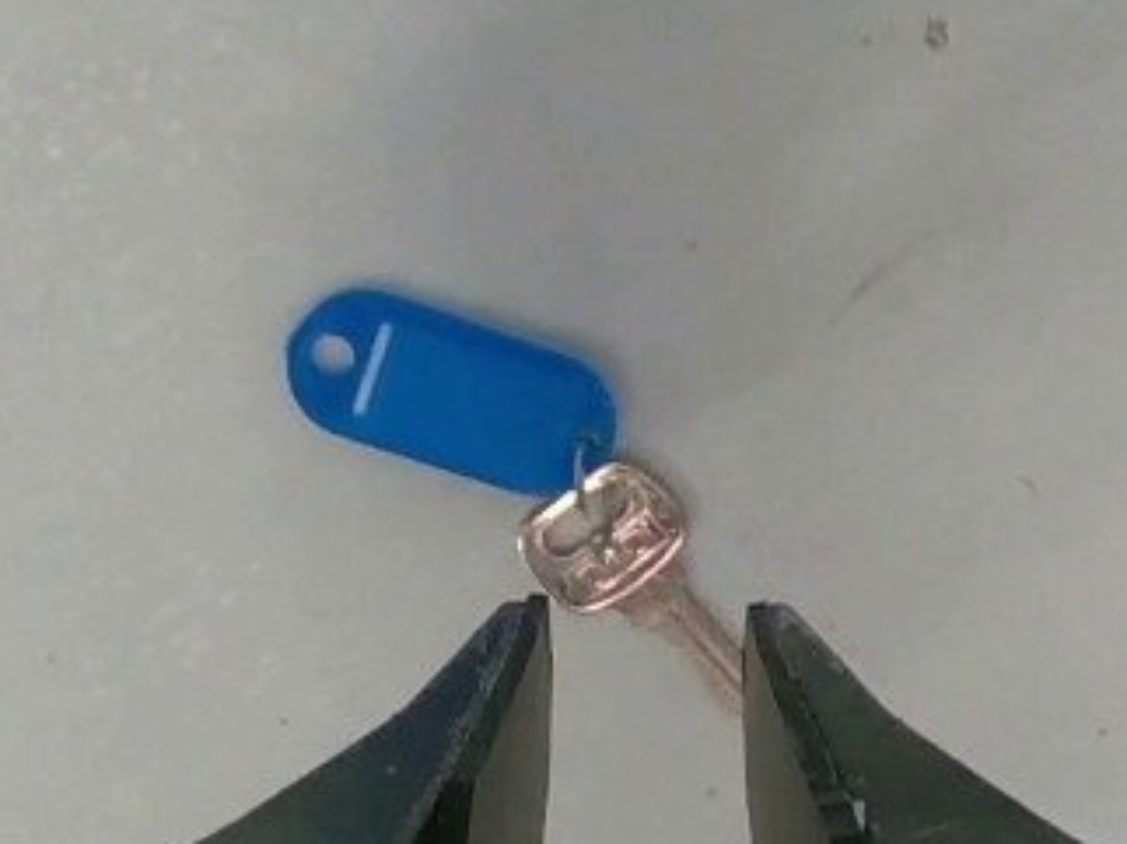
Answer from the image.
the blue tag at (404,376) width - 0.9in
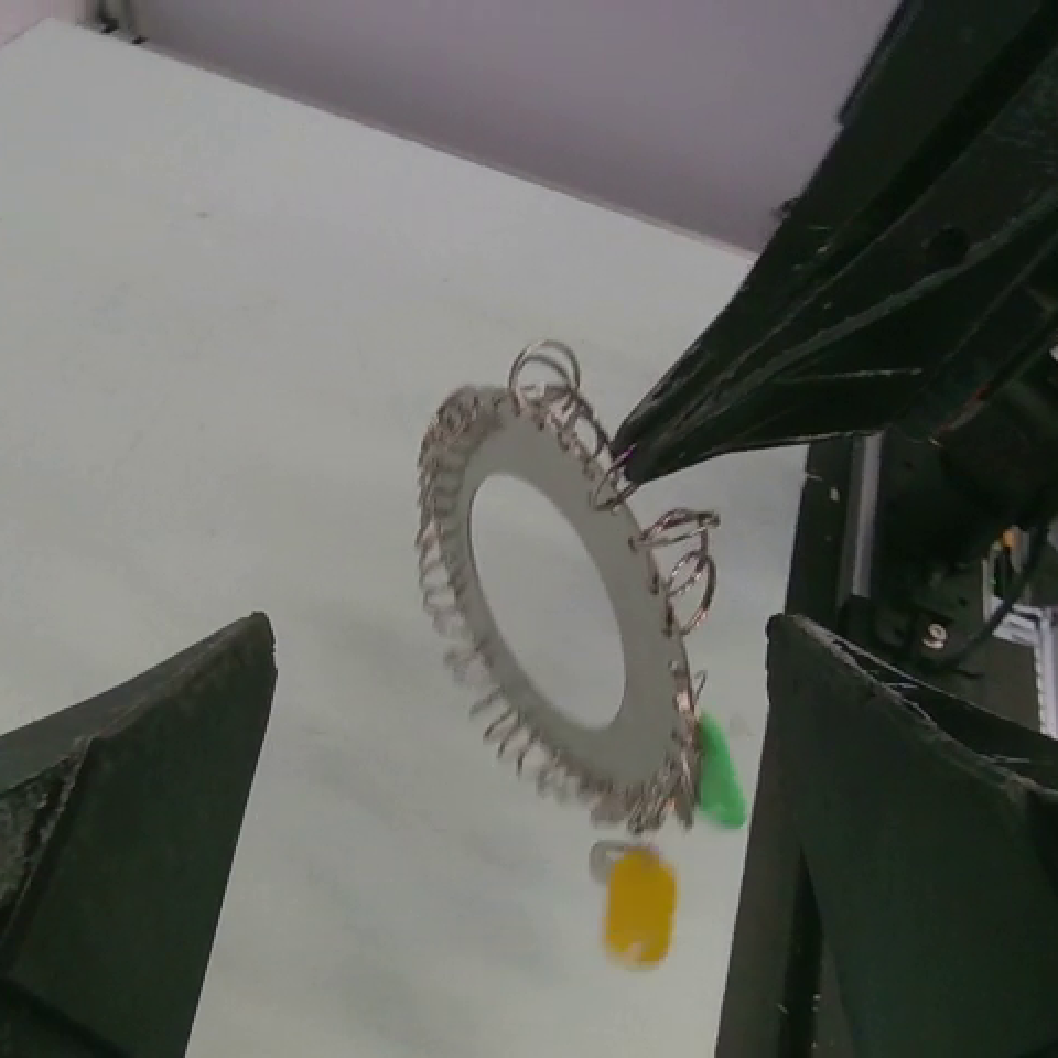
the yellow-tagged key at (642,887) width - 1.3in
